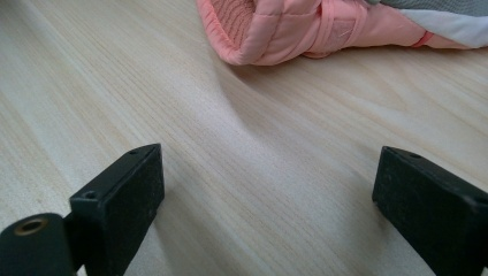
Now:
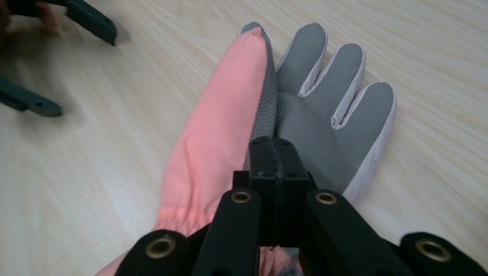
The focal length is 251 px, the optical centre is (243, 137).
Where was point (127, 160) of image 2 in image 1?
[57, 85]
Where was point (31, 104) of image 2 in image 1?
moved
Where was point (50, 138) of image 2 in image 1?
out of view
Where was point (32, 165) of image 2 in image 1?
out of view
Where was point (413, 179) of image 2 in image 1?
[413, 77]
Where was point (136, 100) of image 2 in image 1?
[70, 22]
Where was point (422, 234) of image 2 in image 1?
on the gripper
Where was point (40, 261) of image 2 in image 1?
out of view
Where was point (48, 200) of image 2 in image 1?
out of view
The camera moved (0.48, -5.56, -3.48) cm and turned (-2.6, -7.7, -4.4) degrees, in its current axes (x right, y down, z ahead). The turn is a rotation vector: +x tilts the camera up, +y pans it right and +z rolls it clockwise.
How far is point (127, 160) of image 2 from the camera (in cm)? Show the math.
Same point in image 1: (57, 85)
Lens distortion: small
With the camera's turn undone = (57, 85) rotated by (2.6, 7.7, 4.4) degrees = (108, 66)
Parallax in y = 66 - 160 = -94 px
Pixels from centre = 66 - 137 = -71 px
Depth = (focal length × move down - pixels from centre × move ahead) / parallax = (251 × (-5.56) - (-71) × (-3.48)) / (-94) = (-1395.56 - 247.08) / (-94) = -1642.64 / (-94) = 17.5 cm
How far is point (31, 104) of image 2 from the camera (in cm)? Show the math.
Same point in image 1: it moved, so can't triangulate
Depth by eye ≈ 17.1 cm
